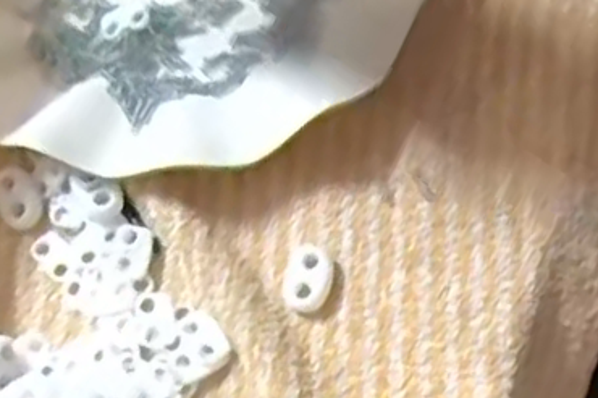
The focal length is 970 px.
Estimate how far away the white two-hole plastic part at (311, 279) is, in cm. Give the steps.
Opposite edges: (308, 243), (308, 314)
Actual span ≈ 2.3 cm
Span in the image = 314 − 243 = 71 px
Depth = focal length × actual span ÷ span in the image = 970 × 2.3 ÷ 71 = 31.4 cm
